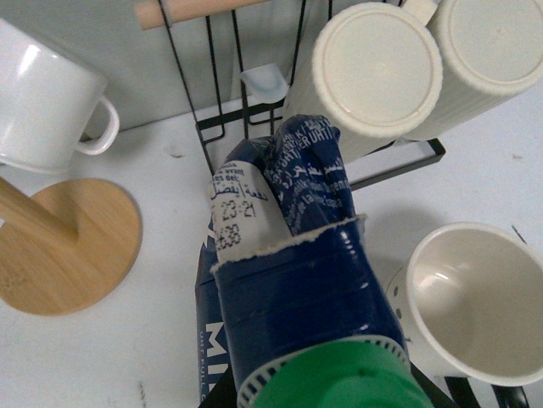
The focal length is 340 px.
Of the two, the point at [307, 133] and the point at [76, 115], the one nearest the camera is the point at [307, 133].
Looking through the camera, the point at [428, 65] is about 185 mm away.
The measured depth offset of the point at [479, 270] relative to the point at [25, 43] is 77 mm.
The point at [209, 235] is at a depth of 126 mm.
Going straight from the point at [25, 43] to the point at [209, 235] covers 150 mm.
